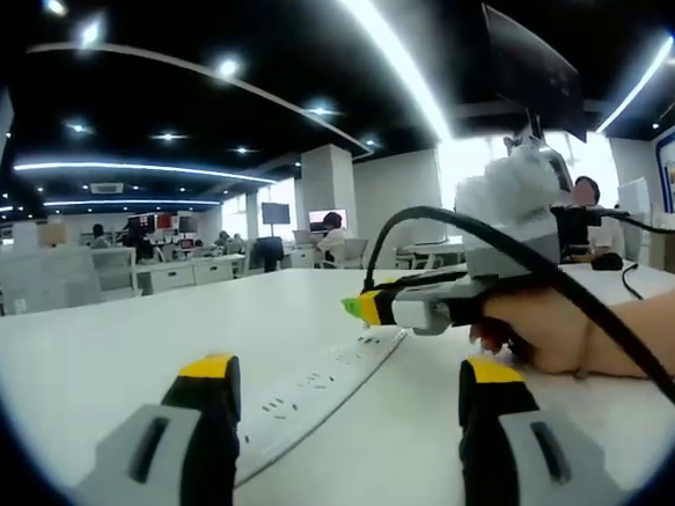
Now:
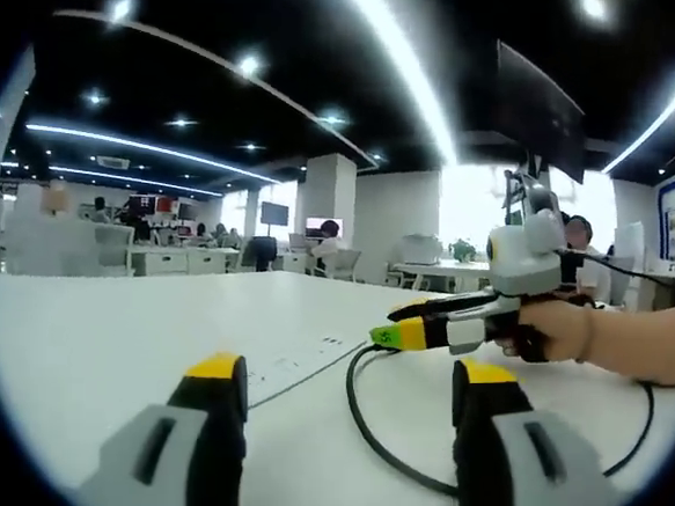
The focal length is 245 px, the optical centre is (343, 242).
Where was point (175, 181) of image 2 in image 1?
[172, 196]
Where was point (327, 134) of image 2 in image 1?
[317, 127]
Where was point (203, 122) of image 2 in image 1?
[192, 134]
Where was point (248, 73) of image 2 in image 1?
[227, 76]
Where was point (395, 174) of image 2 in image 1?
[391, 157]
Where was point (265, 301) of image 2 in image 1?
[278, 304]
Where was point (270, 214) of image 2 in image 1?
[271, 214]
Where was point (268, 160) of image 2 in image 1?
[261, 161]
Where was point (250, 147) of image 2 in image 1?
[241, 151]
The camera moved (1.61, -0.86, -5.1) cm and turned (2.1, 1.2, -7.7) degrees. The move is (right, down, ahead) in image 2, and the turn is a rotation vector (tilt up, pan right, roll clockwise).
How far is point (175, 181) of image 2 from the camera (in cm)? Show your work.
Same point in image 1: (172, 196)
Lens distortion: too large to triangulate
Depth: about 538.5 cm
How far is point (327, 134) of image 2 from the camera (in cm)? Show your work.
Same point in image 1: (317, 127)
Lens distortion: too large to triangulate
Depth: about 415.0 cm
